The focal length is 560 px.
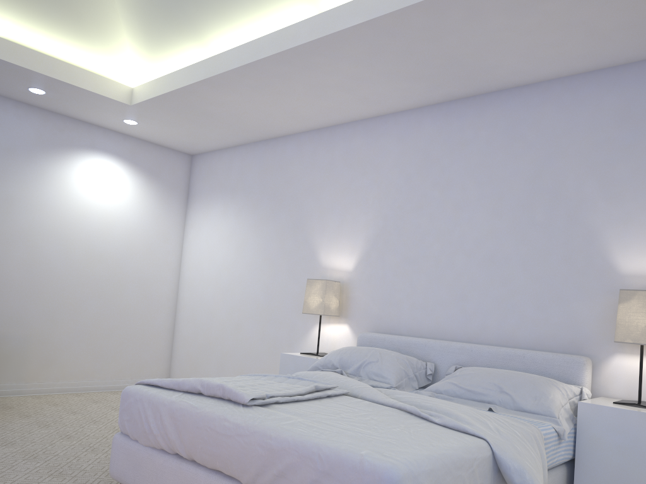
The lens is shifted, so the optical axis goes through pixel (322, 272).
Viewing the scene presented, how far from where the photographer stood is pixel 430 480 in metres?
1.76

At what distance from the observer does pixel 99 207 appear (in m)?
5.30

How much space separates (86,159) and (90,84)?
100 cm

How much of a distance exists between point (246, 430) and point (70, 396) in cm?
355

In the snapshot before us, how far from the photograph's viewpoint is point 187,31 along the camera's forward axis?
399 centimetres

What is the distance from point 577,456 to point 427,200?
1.95m

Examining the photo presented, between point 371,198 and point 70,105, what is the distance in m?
2.70

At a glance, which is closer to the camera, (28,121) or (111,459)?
(111,459)

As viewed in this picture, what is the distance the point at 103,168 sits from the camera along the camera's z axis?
17.5 ft

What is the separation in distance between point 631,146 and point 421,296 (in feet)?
5.18

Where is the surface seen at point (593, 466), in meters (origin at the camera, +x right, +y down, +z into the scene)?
(1.32, 0.95, 2.71)

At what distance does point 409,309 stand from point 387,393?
119 centimetres

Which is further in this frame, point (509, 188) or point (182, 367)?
point (182, 367)

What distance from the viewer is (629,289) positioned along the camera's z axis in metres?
2.83

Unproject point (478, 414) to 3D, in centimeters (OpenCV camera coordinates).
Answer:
(68, 63, 245)

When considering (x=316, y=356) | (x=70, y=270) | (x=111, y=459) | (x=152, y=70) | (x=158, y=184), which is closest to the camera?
(x=111, y=459)

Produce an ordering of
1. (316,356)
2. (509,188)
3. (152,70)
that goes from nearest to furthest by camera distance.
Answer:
(509,188), (316,356), (152,70)

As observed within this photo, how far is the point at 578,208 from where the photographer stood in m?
3.30

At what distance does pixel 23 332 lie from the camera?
4810 millimetres

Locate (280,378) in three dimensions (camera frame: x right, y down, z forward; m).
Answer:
(-0.23, 0.57, 3.01)

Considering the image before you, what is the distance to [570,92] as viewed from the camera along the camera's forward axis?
3.40 m

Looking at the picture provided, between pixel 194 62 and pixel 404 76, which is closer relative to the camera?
pixel 404 76

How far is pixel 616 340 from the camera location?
112 inches
